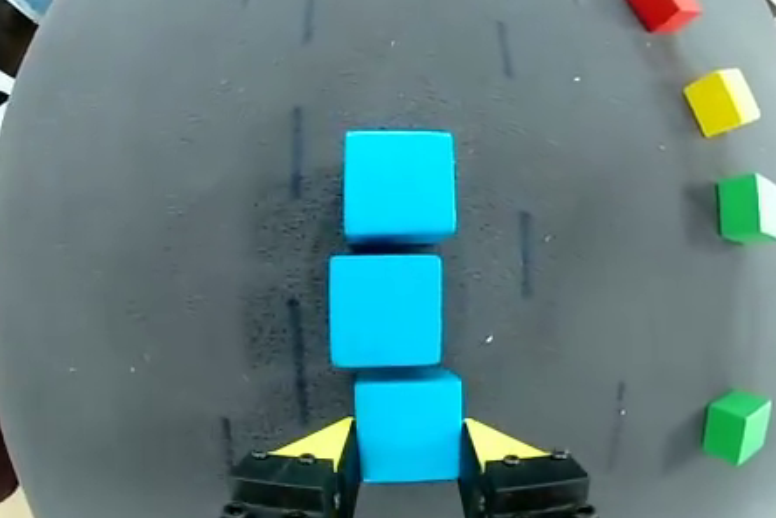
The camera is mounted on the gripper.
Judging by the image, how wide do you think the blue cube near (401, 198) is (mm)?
30 millimetres

